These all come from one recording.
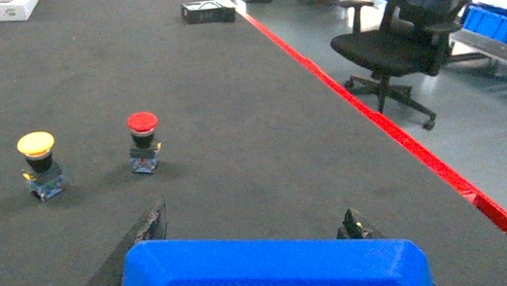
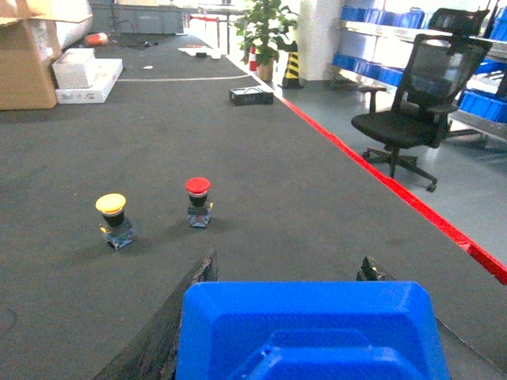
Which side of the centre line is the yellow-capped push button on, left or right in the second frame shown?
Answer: left
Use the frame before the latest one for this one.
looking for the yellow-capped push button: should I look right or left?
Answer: left
